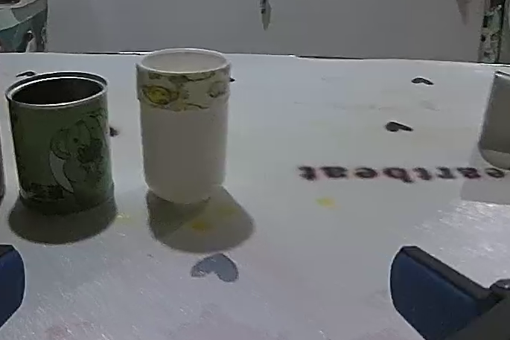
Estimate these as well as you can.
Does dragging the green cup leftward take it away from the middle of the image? Yes
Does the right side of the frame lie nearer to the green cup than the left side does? No
